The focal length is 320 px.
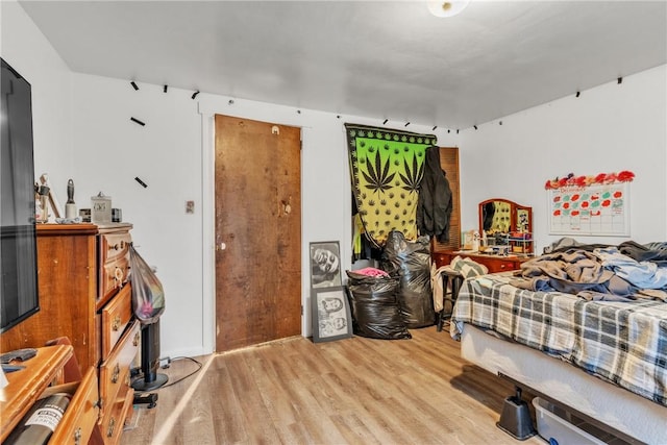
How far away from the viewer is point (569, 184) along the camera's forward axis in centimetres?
313

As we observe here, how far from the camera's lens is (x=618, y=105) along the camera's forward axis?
9.00 feet

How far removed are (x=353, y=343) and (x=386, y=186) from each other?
5.70ft

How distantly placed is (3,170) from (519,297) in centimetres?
216

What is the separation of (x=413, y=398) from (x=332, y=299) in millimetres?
1374

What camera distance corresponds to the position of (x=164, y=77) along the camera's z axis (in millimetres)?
2596

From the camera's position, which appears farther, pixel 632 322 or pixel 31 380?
pixel 632 322

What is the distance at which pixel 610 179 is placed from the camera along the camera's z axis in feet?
9.24

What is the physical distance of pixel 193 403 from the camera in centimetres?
211

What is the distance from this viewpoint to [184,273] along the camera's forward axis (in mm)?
2834

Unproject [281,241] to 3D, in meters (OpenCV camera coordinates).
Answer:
(-0.52, 0.19, 3.23)

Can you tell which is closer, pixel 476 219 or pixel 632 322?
pixel 632 322

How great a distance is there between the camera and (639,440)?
1.28 metres

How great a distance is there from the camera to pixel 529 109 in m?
3.46

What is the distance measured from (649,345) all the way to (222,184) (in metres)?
2.92

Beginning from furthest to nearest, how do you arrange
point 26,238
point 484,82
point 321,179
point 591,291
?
point 321,179
point 484,82
point 591,291
point 26,238

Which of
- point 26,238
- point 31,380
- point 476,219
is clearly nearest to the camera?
point 31,380

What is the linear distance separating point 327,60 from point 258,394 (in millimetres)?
2399

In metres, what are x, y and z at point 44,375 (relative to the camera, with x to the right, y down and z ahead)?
(-0.74, 0.39, 0.82)

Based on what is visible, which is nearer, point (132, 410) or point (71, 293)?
point (71, 293)

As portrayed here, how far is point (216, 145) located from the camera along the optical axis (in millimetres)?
2930

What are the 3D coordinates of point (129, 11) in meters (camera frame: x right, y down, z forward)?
(-1.12, -1.16, 1.78)

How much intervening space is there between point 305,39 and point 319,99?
106 cm
